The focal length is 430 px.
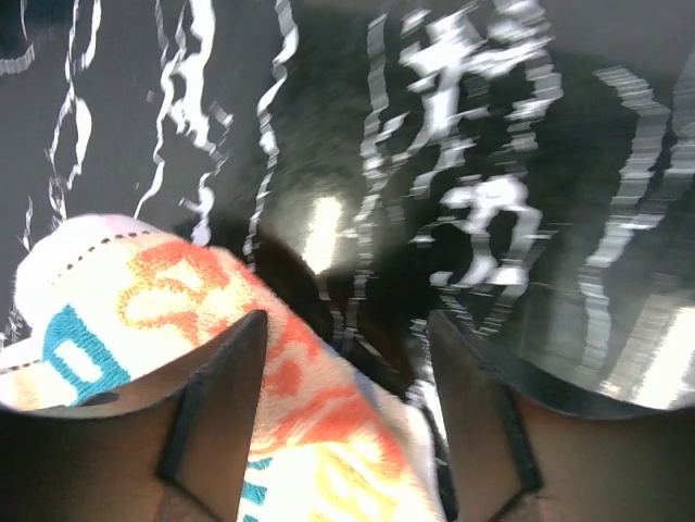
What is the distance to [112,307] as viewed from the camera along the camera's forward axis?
0.144 m

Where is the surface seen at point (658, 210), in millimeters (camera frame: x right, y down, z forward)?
(102, -18, 139)

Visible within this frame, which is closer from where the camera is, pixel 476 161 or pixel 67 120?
pixel 476 161

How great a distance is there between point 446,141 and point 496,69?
0.029 m

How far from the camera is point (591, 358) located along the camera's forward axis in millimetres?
153

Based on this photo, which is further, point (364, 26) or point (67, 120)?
point (67, 120)

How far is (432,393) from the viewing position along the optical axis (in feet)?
0.560

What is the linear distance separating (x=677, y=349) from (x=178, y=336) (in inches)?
6.81

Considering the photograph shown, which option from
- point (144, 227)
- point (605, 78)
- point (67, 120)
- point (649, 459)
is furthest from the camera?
point (67, 120)

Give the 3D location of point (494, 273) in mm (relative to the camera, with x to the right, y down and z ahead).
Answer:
(53, 3, 156)

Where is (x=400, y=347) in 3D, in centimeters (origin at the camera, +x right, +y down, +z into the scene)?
(1.9, 3.3, 17.1)

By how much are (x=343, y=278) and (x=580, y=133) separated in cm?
9.9

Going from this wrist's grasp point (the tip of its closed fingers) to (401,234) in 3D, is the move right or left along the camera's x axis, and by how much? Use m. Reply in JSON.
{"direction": "right", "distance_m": 0.021}

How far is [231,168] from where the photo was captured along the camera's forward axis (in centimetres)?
17.6

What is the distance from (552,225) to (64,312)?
170mm

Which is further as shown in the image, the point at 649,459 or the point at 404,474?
the point at 404,474

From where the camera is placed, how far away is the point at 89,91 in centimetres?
18.7

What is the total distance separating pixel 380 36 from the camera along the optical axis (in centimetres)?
15.2

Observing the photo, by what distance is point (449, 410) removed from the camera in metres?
0.115

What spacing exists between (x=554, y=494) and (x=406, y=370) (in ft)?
0.367

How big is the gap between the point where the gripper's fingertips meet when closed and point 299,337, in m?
0.021

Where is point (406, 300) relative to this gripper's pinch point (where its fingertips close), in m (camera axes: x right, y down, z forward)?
(0.023, -0.006, 0.018)

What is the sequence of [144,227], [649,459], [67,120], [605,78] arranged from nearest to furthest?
1. [649,459]
2. [605,78]
3. [144,227]
4. [67,120]

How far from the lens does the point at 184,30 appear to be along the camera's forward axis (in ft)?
0.560

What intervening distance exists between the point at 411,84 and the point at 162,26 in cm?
10.6

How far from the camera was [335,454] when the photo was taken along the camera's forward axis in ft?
0.562

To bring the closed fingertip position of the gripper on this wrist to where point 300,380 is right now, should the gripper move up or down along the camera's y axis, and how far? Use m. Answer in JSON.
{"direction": "down", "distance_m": 0.022}
